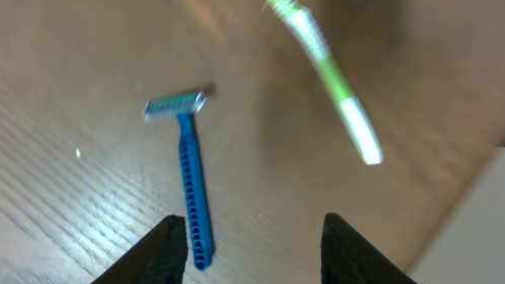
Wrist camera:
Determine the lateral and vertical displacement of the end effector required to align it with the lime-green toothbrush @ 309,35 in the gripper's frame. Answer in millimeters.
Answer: To center the lime-green toothbrush @ 309,35 on the tool axis, the gripper moves 45 millimeters right and 20 millimeters up.
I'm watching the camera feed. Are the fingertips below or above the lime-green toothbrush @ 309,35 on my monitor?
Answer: In the camera image, the fingertips are below the lime-green toothbrush @ 309,35.
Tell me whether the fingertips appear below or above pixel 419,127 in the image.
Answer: The fingertips appear below pixel 419,127 in the image.
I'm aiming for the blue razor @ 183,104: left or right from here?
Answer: Relative to my fingers, the blue razor @ 183,104 is on my left.
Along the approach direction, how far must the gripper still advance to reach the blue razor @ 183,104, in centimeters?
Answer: Along where the gripper points, the separation between its tips and the blue razor @ 183,104 is 12.9 centimeters.
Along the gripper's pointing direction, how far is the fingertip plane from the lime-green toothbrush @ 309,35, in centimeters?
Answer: The remaining forward travel before the fingers are even with the lime-green toothbrush @ 309,35 is 15.9 centimeters.
